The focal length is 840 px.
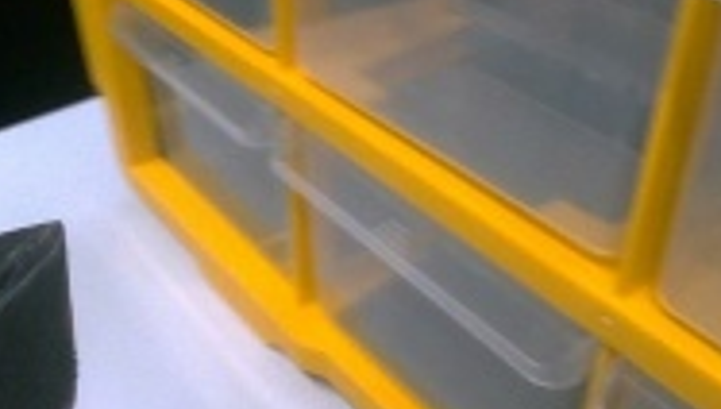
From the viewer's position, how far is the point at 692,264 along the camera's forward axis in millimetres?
154

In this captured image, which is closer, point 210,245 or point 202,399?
point 202,399

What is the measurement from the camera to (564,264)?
0.18 metres

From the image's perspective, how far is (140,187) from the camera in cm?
37.2

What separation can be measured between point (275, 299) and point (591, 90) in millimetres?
173

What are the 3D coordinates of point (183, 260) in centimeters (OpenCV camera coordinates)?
(-7.7, 2.4, 36.1)

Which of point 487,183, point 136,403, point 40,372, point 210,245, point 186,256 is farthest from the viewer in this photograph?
point 186,256

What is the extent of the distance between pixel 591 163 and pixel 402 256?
6.2 cm

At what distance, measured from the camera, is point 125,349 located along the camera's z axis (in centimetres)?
32.1

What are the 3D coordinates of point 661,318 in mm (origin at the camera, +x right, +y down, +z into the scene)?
(59, 22, 165)

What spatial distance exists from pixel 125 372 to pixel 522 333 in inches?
6.99

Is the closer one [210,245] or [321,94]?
[321,94]

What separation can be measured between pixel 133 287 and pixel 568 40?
0.788ft

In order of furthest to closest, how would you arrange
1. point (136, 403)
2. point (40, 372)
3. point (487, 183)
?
1. point (136, 403)
2. point (487, 183)
3. point (40, 372)

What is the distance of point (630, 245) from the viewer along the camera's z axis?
16.2 centimetres

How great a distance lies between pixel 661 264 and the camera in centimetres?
16.1

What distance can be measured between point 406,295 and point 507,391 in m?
0.04

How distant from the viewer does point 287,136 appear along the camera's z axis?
0.822 feet

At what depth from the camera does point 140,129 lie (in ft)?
1.22

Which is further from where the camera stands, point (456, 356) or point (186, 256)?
point (186, 256)

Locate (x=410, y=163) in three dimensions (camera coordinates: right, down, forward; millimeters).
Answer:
(12, -10, 210)

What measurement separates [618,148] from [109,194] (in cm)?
29.4

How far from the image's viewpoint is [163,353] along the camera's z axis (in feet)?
1.05
